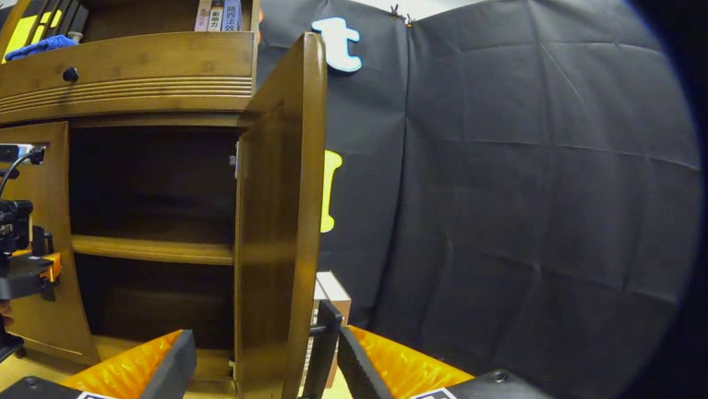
### Depth difference? the point at (x=143, y=227) vs. the round knob near (x=70, y=74). [centimeters] Digits only.
24.3

### How far is the point at (x=193, y=187) from where the picture was taken? [centimeters] Digits only.
68.3

### Is the gap between the camera and the blue cloth near (x=40, y=47) smaller than 10 cm? Yes or no?
no

### Straight-line distance, the round knob near (x=70, y=74) to the point at (x=307, y=208)? [centimeters] Digits only.
43.5

### Would the point at (x=307, y=208) be farther from the viewpoint than the point at (x=267, y=155)? Yes or no?
no

### how much further is the point at (x=270, y=20) than the point at (x=127, y=212) from the cam
[centimeters] Digits only.
22.4

